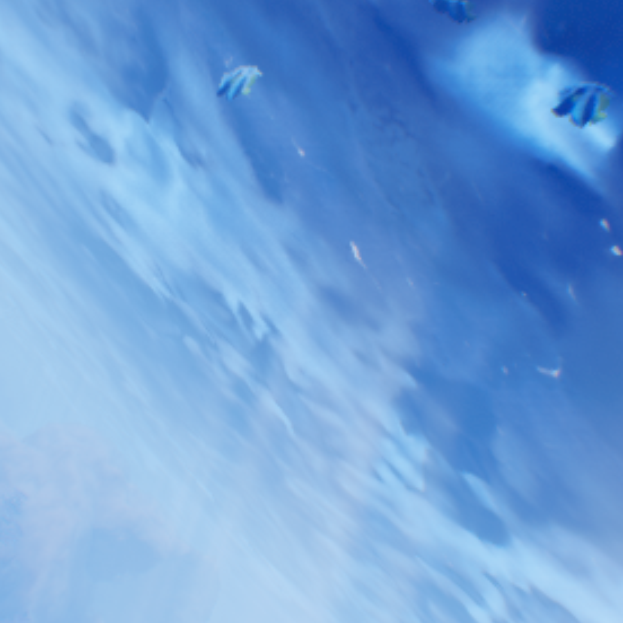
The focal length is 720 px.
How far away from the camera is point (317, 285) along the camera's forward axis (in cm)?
1500

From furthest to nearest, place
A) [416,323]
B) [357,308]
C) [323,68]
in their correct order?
[357,308] > [416,323] > [323,68]

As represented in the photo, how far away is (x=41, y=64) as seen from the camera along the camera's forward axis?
54.8 feet

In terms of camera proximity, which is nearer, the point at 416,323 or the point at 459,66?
the point at 459,66

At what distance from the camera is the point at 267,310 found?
1778cm

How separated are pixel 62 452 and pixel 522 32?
102 ft

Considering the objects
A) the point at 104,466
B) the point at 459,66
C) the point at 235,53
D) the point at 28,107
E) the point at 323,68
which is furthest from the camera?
the point at 104,466

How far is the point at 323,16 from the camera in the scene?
30.7 feet

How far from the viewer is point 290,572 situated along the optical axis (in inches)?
1703

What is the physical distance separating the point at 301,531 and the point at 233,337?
596 inches

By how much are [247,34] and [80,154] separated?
10.2 meters

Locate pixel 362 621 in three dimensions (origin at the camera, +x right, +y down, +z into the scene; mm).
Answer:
(2194, 15222, 37570)

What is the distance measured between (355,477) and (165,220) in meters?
9.60

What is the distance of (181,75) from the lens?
12735 millimetres

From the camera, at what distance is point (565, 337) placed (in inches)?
428

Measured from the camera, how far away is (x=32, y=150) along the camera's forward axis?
22.0 m

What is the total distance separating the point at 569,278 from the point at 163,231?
11717 millimetres

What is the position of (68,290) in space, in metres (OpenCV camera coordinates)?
(-11.62, -1.06, 33.02)

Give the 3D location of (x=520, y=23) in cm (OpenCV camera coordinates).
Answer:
(210, -300, 764)

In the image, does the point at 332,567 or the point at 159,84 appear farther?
the point at 332,567

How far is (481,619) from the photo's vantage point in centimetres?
2313

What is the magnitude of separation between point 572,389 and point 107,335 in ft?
85.8

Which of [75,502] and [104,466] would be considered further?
[104,466]
